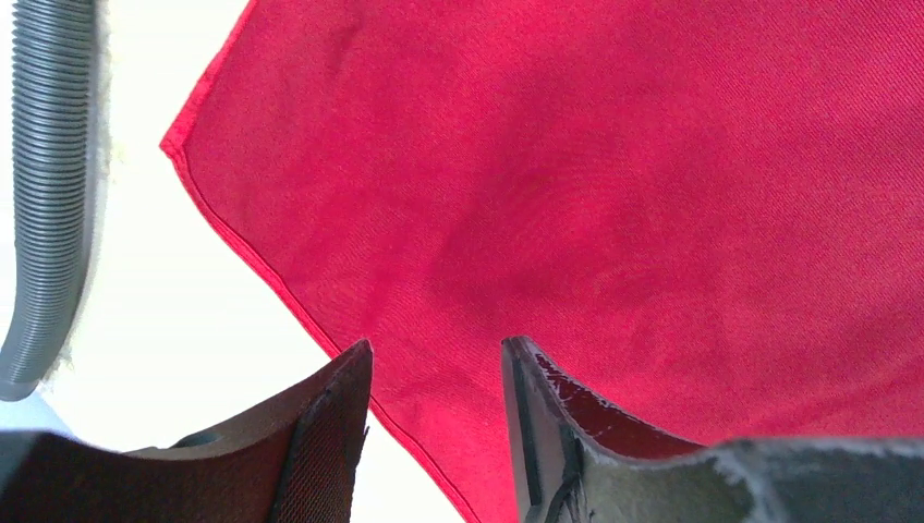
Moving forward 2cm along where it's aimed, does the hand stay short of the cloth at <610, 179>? Yes.
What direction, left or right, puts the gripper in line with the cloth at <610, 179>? Right.
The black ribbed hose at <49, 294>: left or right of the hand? Left.
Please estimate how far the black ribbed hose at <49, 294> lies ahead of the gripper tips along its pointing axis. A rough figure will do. 7cm.
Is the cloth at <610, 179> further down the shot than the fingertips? No.
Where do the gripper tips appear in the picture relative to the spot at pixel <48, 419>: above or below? Above.
